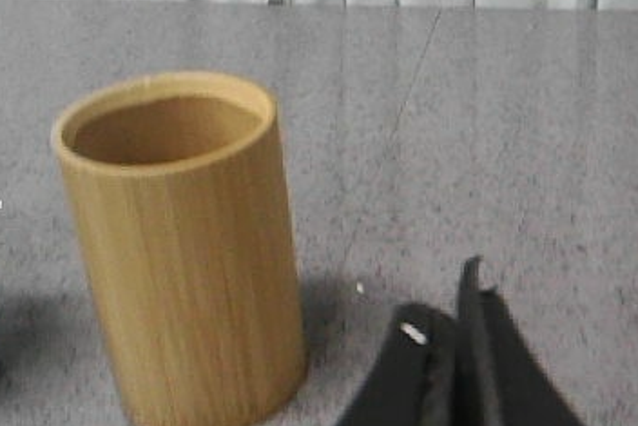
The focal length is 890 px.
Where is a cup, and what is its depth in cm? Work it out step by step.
Pixel: (205, 254)
Edges: (89, 277), (291, 232)
Apparent span = √((291 − 89)² + (277 − 232)²) = 207 px
Physical span ≈ 7.5 cm
Depth = focal length × physical span ÷ apparent span = 890 × 7.5 ÷ 207 = 32.2 cm
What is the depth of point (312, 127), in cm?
60.7
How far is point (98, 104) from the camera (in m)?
0.35
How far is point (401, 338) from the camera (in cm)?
10.1
